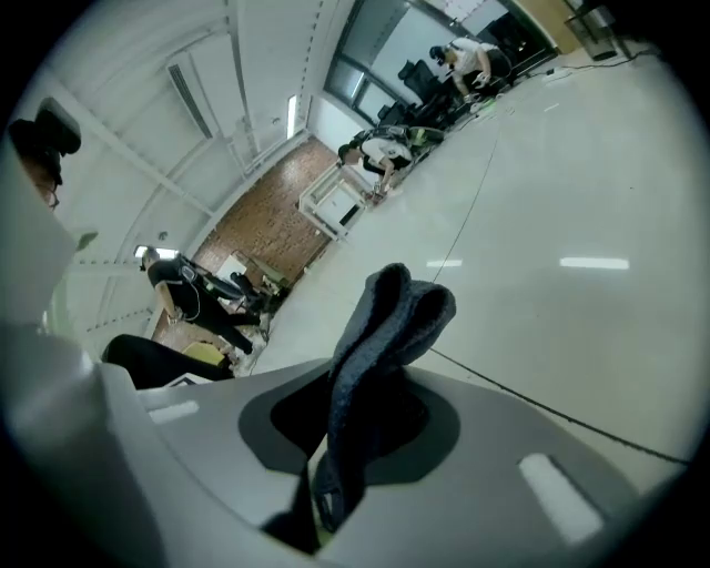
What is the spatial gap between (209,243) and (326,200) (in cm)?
312.2

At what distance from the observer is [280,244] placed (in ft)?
12.573

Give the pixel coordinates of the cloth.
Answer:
(383,345)

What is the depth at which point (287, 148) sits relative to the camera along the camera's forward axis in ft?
12.033

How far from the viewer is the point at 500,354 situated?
0.445 feet

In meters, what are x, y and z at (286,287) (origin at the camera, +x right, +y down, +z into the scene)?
(-1.510, 0.216, 3.506)

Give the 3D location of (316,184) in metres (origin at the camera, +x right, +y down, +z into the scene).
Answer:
(-0.481, -1.144, 1.879)

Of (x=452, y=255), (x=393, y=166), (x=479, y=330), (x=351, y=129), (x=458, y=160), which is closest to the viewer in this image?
(x=479, y=330)

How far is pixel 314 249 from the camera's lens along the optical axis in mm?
4040

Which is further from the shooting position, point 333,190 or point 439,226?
point 333,190

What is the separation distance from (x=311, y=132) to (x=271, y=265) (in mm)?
3865

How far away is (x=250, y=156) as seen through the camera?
3064 millimetres

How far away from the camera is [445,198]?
0.491m

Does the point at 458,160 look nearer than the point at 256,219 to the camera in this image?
Yes

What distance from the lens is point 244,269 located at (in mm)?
3449

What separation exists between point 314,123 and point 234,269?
421.7cm

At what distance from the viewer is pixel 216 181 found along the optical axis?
8.861 ft

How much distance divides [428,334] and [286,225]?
4.379m
